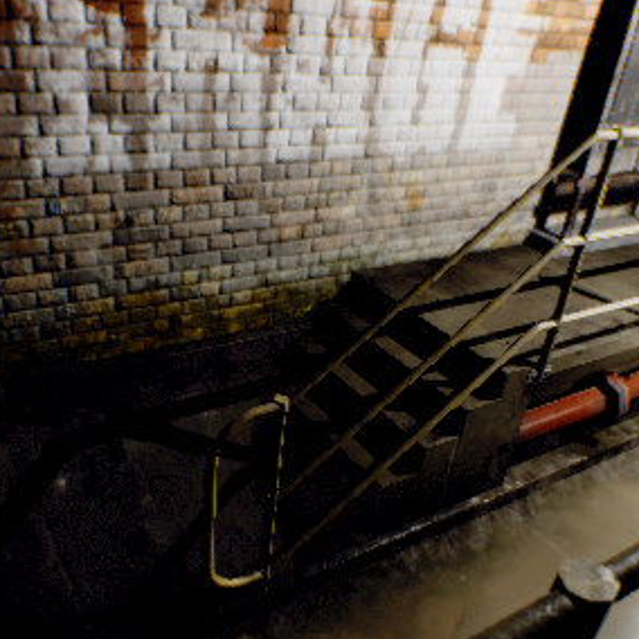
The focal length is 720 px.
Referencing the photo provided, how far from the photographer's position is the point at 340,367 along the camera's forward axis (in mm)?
4341

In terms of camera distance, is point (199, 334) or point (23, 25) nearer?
point (23, 25)

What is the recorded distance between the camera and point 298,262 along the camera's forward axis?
452 centimetres

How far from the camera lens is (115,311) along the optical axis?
12.9 ft

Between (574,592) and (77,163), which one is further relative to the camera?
(77,163)

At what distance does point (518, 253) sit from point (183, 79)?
9.69 feet

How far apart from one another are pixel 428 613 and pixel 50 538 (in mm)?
1915

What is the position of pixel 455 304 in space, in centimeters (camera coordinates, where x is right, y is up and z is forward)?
(85, 7, 454)

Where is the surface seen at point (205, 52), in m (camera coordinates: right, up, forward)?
(-0.54, 1.25, 3.63)

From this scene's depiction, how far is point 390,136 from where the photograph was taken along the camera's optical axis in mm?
4509

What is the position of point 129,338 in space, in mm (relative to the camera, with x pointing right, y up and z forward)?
(-1061, -127, 4061)

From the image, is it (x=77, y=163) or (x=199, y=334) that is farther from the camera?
(x=199, y=334)

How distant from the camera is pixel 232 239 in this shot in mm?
4178

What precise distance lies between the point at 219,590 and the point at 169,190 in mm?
2037

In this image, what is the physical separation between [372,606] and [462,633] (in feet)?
1.53

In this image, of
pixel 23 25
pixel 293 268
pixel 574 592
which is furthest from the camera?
pixel 293 268

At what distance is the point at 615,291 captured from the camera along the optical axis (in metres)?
5.06

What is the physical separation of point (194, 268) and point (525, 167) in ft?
8.65

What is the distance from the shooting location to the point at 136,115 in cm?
357

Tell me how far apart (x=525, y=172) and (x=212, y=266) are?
8.32ft

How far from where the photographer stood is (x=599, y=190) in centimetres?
351

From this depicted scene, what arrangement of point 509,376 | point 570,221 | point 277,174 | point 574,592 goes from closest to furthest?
1. point 574,592
2. point 509,376
3. point 277,174
4. point 570,221

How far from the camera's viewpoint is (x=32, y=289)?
363 centimetres
